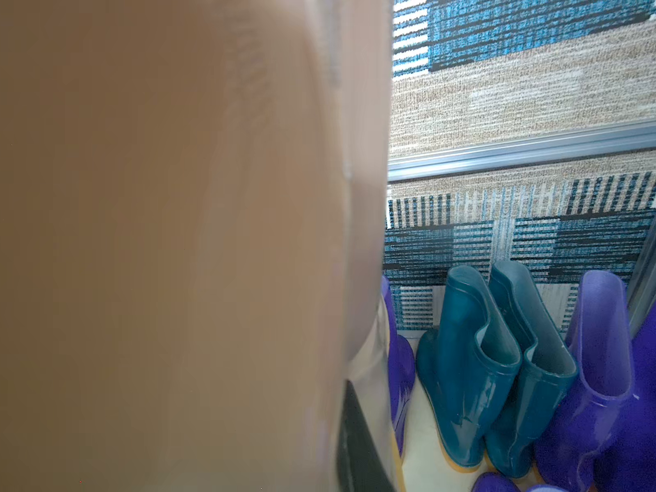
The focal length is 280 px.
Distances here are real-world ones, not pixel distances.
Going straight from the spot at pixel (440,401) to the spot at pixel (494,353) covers 198 mm.
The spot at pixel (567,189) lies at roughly 465 mm from the camera.
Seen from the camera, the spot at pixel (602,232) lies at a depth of 489 mm.
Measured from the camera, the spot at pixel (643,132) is 382 mm away.
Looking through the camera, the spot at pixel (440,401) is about 455 mm away.
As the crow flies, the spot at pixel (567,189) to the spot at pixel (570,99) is 135 mm.
